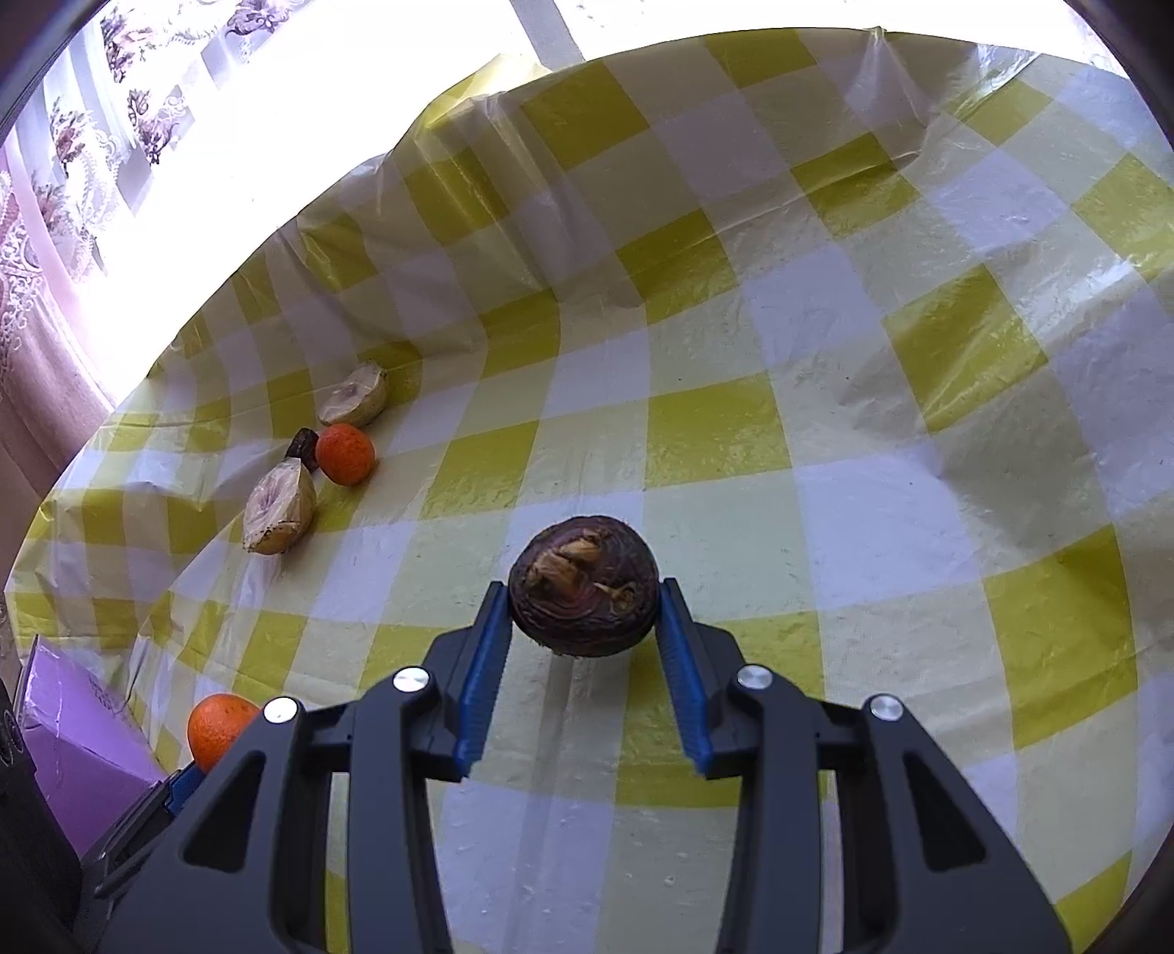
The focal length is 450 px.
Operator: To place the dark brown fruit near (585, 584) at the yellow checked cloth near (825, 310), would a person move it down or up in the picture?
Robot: up
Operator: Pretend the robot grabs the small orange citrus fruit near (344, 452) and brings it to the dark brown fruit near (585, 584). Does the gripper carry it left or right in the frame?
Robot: right
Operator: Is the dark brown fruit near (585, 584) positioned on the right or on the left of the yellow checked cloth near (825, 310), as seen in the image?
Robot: left
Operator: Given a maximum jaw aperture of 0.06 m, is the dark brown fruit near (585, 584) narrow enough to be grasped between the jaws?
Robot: yes
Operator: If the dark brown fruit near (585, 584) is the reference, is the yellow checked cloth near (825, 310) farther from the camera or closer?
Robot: farther
